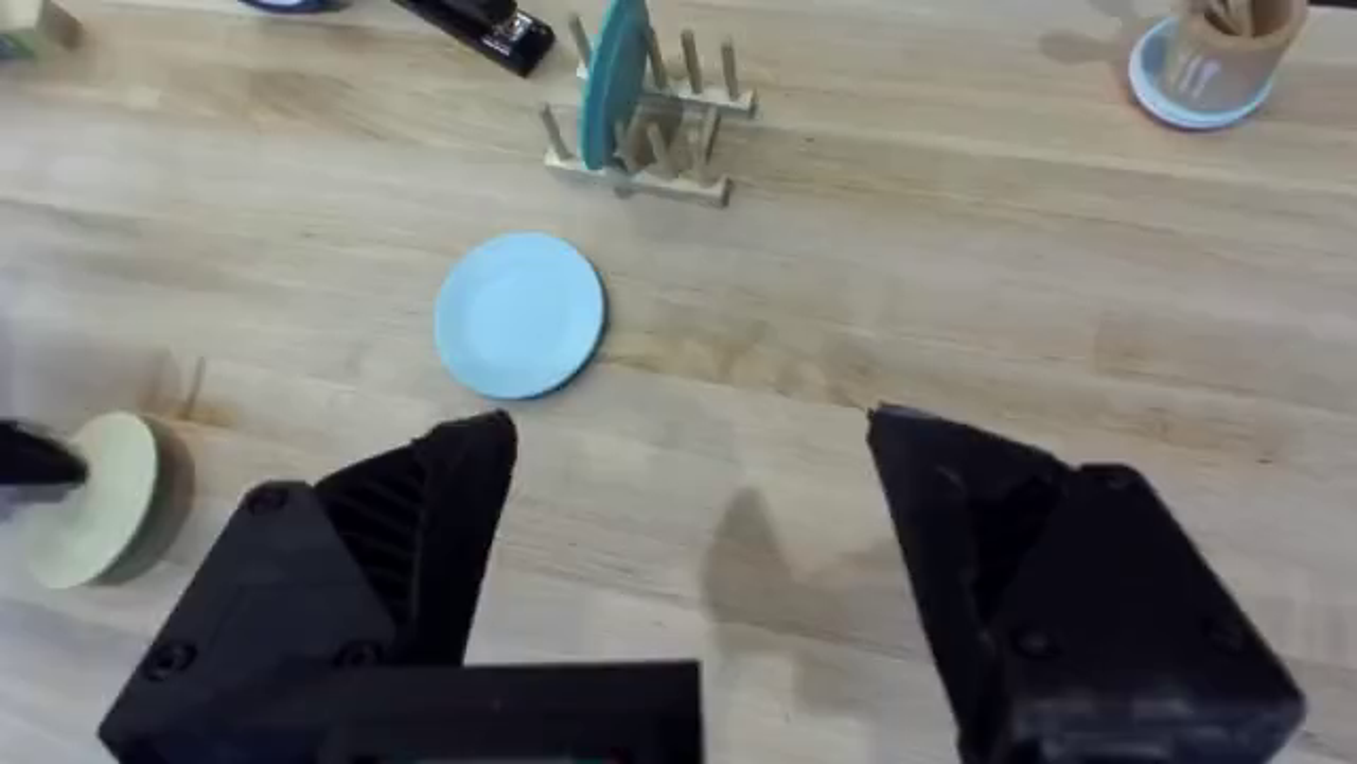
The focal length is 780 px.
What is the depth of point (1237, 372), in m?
0.447
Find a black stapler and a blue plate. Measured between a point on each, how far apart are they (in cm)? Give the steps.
Black stapler: at (505, 32), depth ≈ 55.4 cm
Blue plate: at (520, 296), depth ≈ 51.6 cm
Offset in the image plane ≈ 19.3 cm
Depth offset = 55.4 − 51.6 = 3.8 cm
Total distance = √(offset in the image plane² + depth offset²) = √(19.3² + 3.8²) = 19.7 cm
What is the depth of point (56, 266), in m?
0.579
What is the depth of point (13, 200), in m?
0.600
